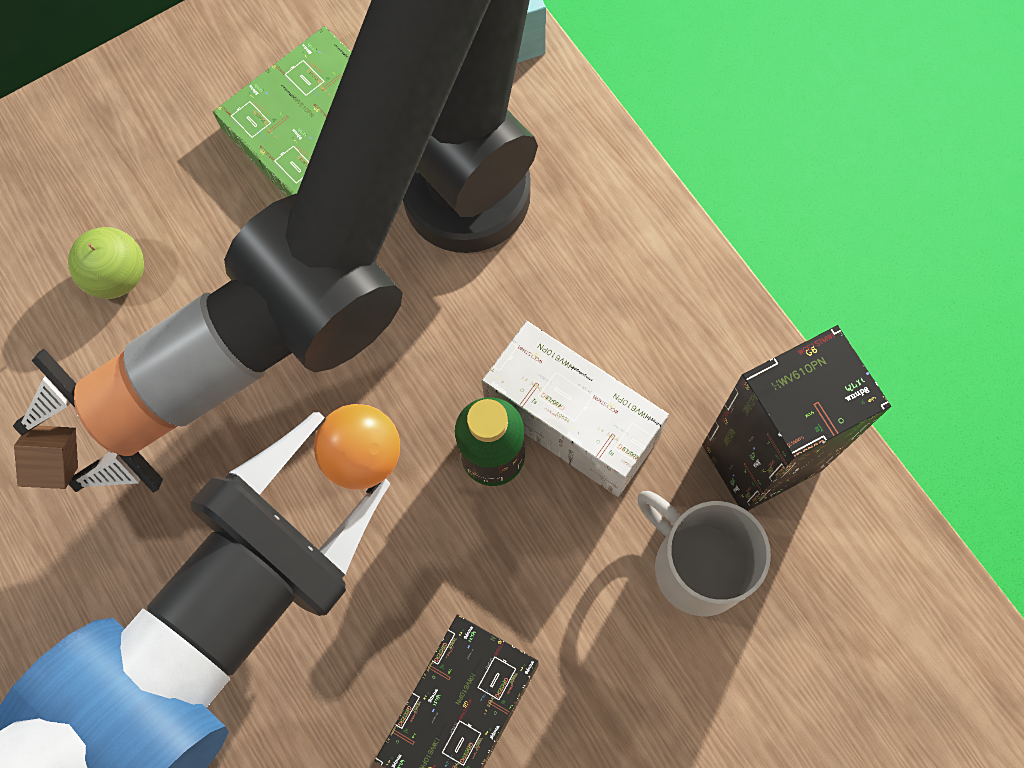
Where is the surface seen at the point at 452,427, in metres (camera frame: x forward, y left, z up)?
(0.945, 0.051, -0.037)

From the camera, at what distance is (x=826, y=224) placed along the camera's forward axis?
1.89 metres

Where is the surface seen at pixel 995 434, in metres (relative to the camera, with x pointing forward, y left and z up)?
(1.768, -0.773, -0.081)

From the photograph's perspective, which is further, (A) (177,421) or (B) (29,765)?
(A) (177,421)

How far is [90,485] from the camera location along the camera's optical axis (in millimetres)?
850

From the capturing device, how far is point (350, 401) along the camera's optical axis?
0.95 m

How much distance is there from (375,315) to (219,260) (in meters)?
0.26

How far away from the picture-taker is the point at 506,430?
0.84 m

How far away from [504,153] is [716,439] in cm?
28.4

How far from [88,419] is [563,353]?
0.36 metres

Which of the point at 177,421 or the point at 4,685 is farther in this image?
the point at 4,685

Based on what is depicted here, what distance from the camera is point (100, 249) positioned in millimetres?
939

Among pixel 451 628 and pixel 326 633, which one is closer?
pixel 451 628

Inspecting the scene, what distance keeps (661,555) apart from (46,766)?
45.2 cm

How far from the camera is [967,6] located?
79.17 inches

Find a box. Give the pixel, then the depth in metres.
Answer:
(575, 408), 0.869 metres

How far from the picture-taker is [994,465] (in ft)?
5.75

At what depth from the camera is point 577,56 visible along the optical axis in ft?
3.46
